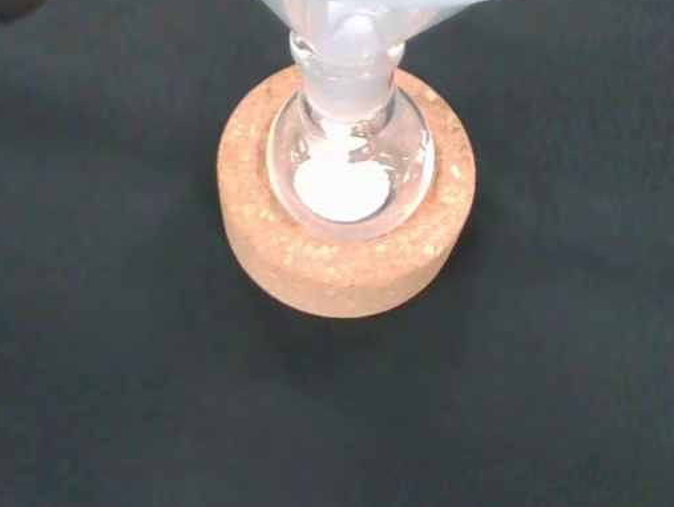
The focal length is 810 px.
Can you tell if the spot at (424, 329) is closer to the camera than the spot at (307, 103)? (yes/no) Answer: no
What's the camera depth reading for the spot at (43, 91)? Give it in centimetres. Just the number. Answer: 28.3
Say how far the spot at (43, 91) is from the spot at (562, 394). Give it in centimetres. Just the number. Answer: 20.0
